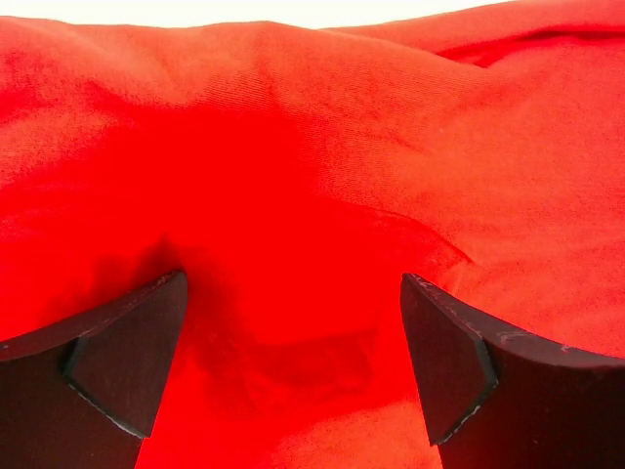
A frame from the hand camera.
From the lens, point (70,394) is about 79 mm away.
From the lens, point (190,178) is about 137 mm away.
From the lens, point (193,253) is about 143 mm away.
